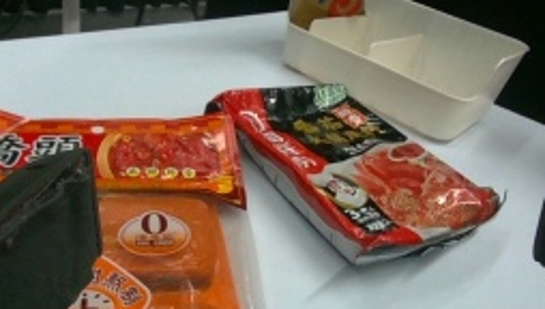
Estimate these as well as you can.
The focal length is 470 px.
farther item, the point at column 119, row 146 vs the point at column 138, row 303: The point at column 119, row 146.
the point at column 211, row 11 range from camera: 65 inches.
the point at column 320, row 129 depth: 15 inches.
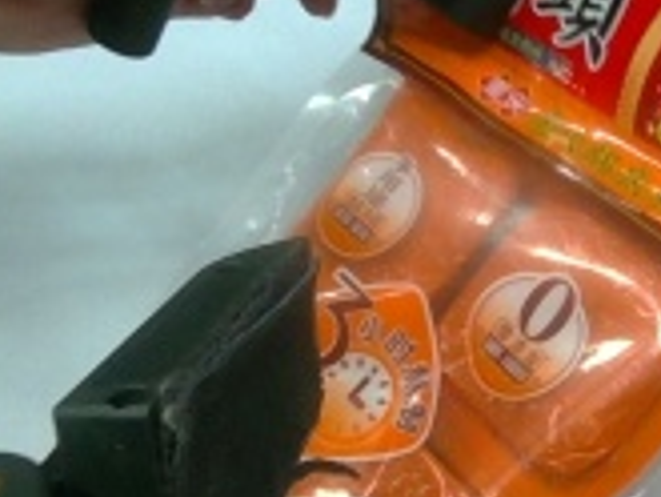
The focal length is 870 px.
farther item, the point at column 538, row 22 vs the point at column 122, row 474: The point at column 538, row 22.
the point at column 414, row 222 range from camera: 10 inches.
the point at column 22, row 82 depth: 21 inches.
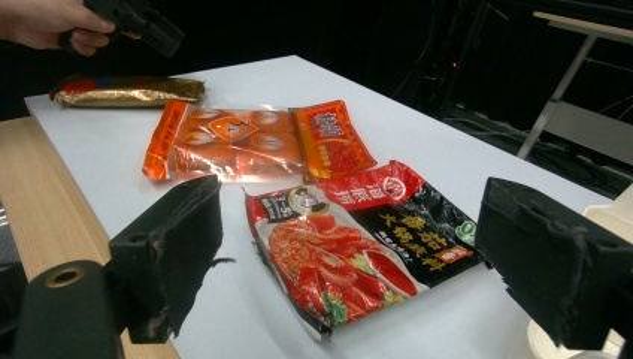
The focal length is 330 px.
farther item, the point at column 405, row 84 vs the point at column 484, row 311: The point at column 405, row 84.
the point at column 208, row 15 range from camera: 48 inches.
the point at column 239, row 71 depth: 25 inches.
